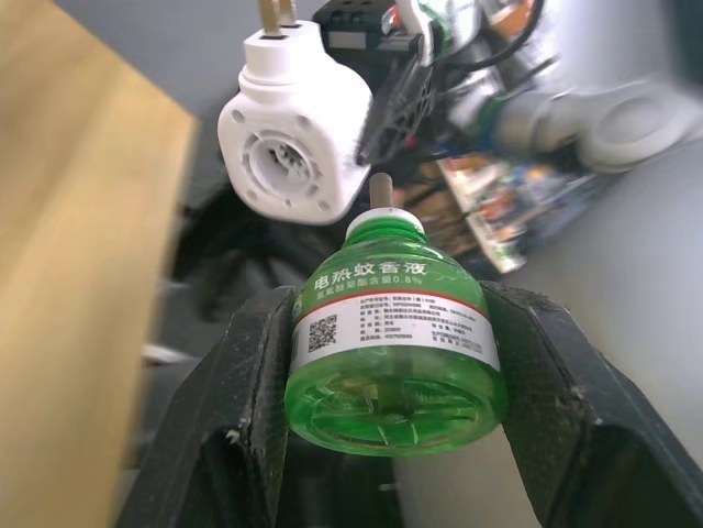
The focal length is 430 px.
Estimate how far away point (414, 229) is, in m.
0.104
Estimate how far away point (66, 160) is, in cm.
36.5
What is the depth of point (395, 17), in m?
0.196
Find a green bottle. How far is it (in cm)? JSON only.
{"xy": [397, 376], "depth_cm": 6.7}
